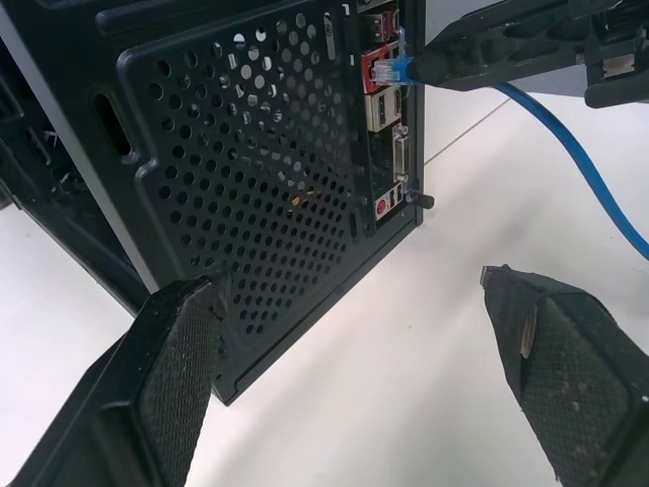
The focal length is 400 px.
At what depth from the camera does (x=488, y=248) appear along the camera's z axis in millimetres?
274

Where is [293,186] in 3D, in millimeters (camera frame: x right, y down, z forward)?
(-14, -27, 186)

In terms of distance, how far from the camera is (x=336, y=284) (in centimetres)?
24.3

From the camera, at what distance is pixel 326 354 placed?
8.94 inches

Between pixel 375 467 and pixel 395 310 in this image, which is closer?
pixel 375 467

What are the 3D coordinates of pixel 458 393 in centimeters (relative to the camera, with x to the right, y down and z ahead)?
(6.6, 7.2, 19.5)

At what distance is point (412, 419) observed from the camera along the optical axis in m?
0.188

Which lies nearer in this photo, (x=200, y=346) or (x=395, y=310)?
(x=200, y=346)

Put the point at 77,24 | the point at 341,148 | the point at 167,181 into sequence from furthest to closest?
the point at 341,148, the point at 167,181, the point at 77,24

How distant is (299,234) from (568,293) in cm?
14.1

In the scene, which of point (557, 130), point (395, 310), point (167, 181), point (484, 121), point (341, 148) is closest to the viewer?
point (167, 181)

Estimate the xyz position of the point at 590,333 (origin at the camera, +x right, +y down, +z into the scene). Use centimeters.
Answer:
(4.3, 1.4, 6.4)

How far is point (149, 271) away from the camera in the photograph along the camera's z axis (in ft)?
0.481

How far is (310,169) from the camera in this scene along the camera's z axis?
19.1 cm

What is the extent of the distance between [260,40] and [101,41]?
5.7 cm

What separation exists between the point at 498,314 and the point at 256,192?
0.110m

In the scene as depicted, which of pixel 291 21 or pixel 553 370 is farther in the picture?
pixel 291 21

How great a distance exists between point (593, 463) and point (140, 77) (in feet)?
0.467

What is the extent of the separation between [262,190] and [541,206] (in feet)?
0.739

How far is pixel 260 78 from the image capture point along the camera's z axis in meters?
0.153

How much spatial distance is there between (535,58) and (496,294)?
0.328ft

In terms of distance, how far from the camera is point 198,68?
5.24 inches

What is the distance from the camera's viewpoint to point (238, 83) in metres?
0.147
